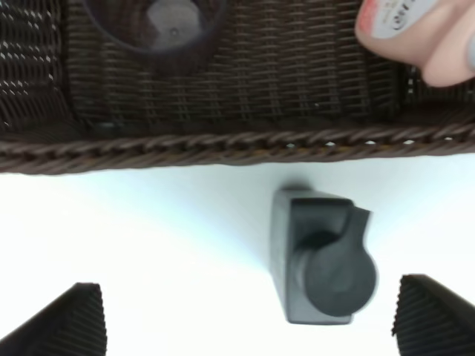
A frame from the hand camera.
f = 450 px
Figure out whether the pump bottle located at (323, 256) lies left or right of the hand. Right
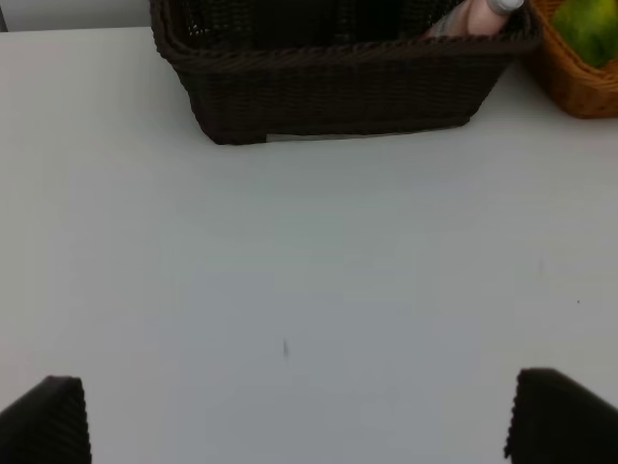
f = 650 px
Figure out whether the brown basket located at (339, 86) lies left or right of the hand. Right
